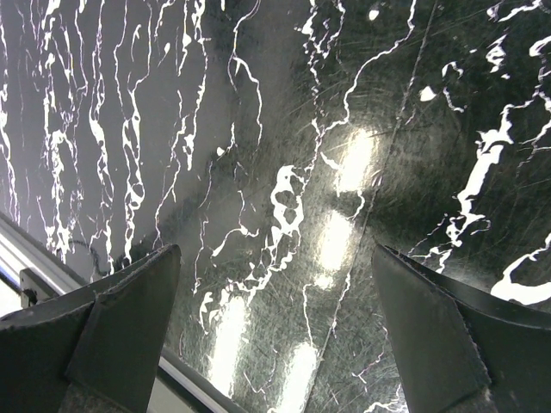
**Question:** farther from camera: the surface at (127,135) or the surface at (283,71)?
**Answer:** surface at (127,135)

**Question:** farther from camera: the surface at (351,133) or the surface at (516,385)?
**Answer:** surface at (351,133)

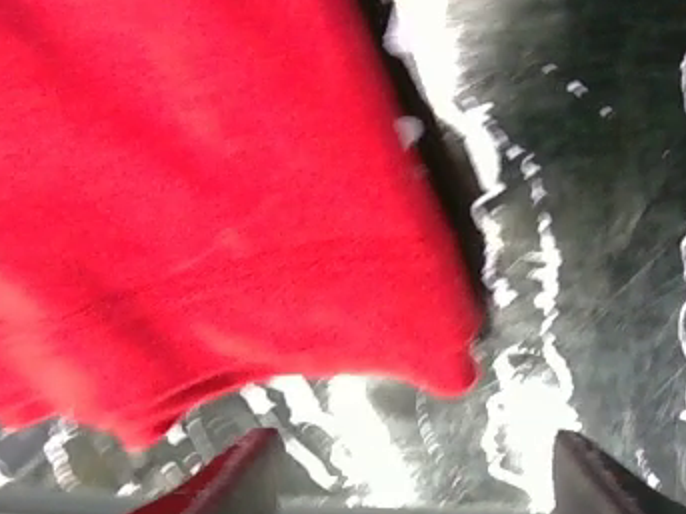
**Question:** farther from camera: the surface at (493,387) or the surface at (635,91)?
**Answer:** surface at (493,387)

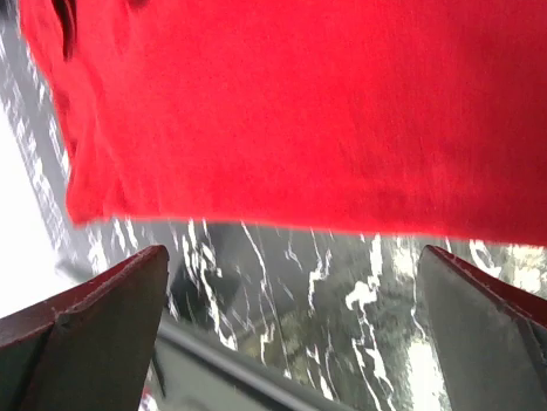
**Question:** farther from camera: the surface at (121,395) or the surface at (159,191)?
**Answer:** surface at (159,191)

